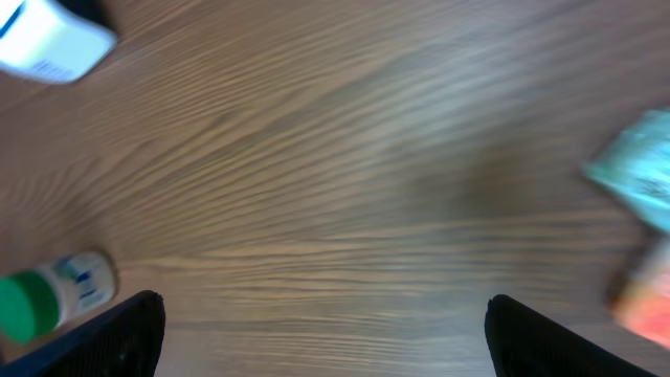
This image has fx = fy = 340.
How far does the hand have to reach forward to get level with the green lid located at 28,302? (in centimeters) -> 16.3 cm
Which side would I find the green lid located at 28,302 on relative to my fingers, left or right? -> left
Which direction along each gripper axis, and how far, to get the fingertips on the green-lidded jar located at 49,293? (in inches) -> left: 10.7 in, then down: 6.1 in, then forward: 7.0 in
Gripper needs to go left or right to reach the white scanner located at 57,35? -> left
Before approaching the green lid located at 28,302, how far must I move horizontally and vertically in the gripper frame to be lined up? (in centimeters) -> left: 27.9 cm, then down: 15.3 cm
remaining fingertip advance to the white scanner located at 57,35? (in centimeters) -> 23.8 cm
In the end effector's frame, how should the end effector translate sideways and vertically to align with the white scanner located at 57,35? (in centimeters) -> left: 23.4 cm, then up: 7.0 cm
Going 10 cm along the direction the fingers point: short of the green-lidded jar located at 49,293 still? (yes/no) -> yes
